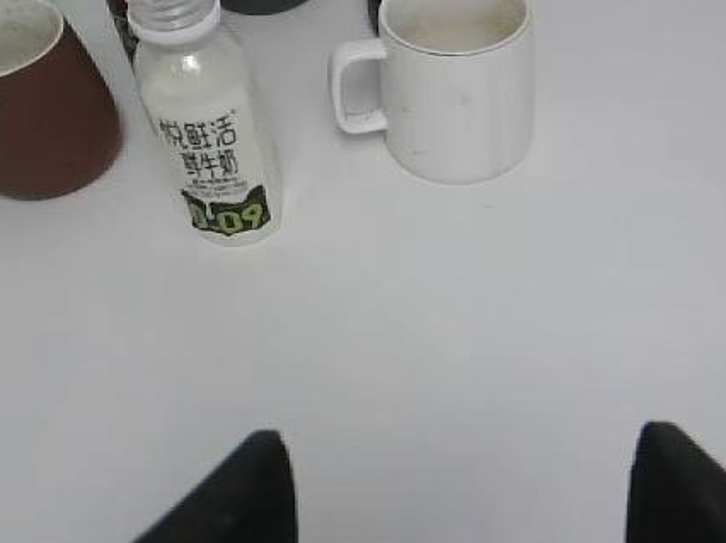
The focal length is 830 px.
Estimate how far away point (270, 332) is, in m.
0.415
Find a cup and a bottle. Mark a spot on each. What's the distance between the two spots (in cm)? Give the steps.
Cup: at (17, 96), depth ~ 42.4 cm
Bottle: at (195, 85), depth ~ 37.8 cm
Offset across the image ~ 10.4 cm
Depth offset = 42.4 - 37.8 = 4.6 cm
Total distance = sqrt(offset across the image**2 + depth offset**2) = sqrt(10.4**2 + 4.6**2) = 11.4 cm
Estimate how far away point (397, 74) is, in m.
0.438
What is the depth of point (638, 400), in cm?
38.9
